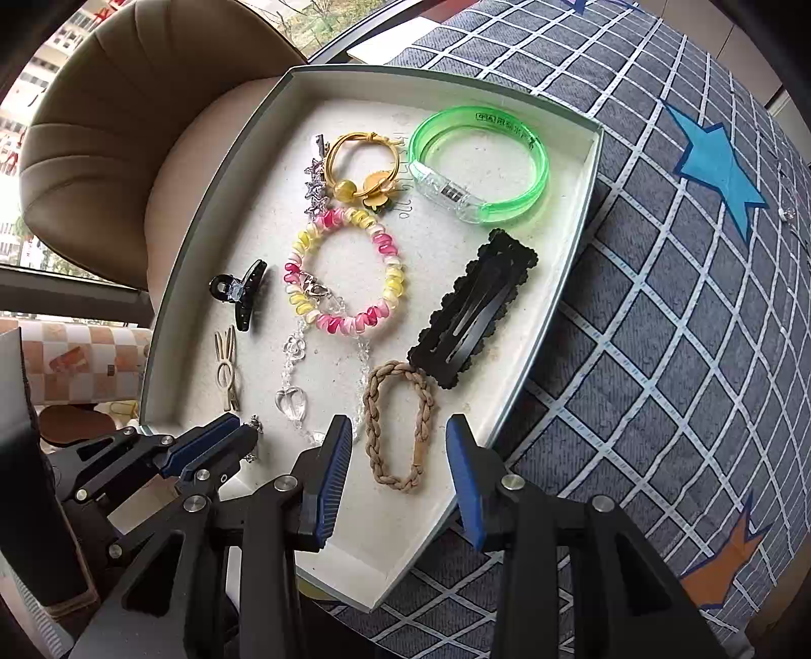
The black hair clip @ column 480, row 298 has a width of 26 millimeters.
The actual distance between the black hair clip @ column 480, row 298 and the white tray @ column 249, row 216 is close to 165 millimeters.
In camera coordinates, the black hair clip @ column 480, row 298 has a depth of 146 millimeters.
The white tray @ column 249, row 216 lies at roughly 188 millimeters from the camera.
